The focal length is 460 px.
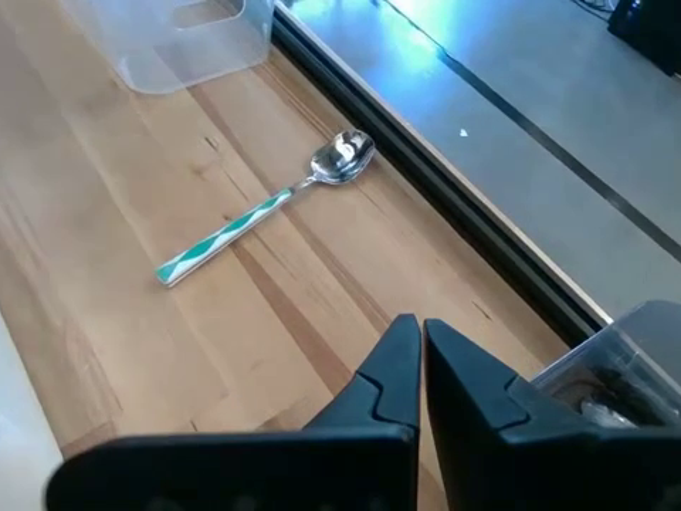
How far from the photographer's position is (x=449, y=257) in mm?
309

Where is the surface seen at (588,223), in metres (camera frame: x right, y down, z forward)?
(0.875, -0.114, 1.536)

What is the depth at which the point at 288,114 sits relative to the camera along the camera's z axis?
377mm

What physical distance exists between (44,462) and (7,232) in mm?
154

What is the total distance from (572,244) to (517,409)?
1610 mm

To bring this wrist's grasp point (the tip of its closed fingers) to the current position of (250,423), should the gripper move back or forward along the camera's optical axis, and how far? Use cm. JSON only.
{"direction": "forward", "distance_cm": 13.2}

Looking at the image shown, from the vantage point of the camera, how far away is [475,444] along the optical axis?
0.207 ft

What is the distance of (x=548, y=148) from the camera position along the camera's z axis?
174.3 centimetres

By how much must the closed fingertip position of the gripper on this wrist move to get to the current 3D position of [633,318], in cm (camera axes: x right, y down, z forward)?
(12.3, 1.3, 10.5)

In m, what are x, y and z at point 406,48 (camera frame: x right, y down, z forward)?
(0.299, -0.925, 2.028)

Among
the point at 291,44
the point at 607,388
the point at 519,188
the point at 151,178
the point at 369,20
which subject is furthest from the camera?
the point at 369,20

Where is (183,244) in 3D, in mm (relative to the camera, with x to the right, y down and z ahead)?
(-97, -7, 298)

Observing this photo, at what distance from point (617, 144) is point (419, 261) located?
192.1cm

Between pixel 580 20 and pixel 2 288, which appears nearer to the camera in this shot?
pixel 2 288

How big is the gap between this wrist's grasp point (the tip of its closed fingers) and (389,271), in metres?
0.19

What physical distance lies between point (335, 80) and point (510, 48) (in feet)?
6.89

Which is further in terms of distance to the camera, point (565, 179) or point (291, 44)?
point (565, 179)

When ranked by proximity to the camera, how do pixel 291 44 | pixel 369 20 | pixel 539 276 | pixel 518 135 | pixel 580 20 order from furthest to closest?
pixel 580 20 > pixel 369 20 > pixel 518 135 > pixel 291 44 > pixel 539 276

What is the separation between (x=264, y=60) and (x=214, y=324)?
252mm

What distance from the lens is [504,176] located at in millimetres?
1632

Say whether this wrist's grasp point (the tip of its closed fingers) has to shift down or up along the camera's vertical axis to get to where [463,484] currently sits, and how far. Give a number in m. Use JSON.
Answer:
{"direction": "down", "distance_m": 0.017}

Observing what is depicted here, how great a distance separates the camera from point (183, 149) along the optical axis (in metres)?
0.34

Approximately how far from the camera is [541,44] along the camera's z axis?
2183 millimetres

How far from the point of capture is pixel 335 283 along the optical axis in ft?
0.95

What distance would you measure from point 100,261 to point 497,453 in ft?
0.92

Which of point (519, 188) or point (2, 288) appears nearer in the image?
point (2, 288)

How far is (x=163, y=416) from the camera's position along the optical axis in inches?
9.40
